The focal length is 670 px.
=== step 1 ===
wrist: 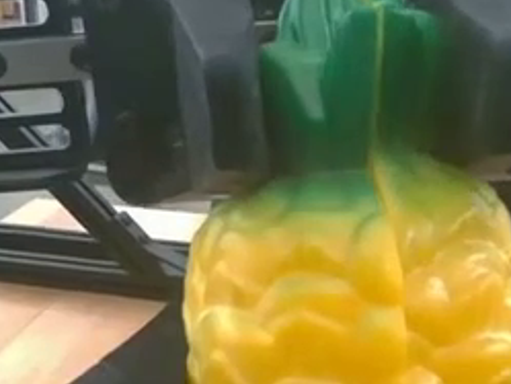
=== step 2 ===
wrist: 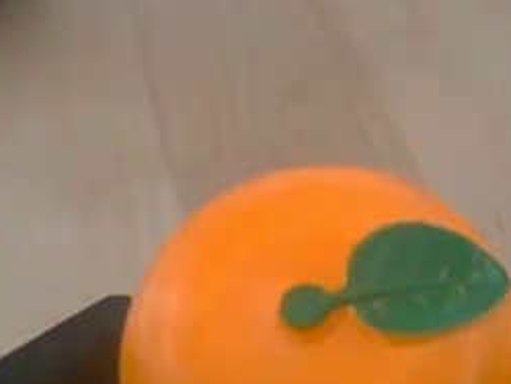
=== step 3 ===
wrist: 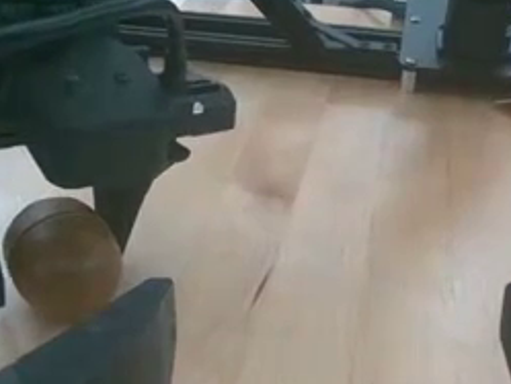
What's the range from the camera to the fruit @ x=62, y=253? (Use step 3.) 0.302 meters
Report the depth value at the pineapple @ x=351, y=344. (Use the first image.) 0.067 meters
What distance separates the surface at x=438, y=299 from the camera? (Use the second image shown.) 0.067 meters
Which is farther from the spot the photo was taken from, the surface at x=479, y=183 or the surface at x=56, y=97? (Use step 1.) The surface at x=56, y=97
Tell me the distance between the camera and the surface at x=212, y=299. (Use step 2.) 0.073 meters
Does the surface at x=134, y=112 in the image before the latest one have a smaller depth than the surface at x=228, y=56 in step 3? Yep
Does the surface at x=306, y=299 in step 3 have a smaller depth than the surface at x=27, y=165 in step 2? Nope
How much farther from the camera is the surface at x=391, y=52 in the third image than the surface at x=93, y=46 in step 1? 0.435 meters
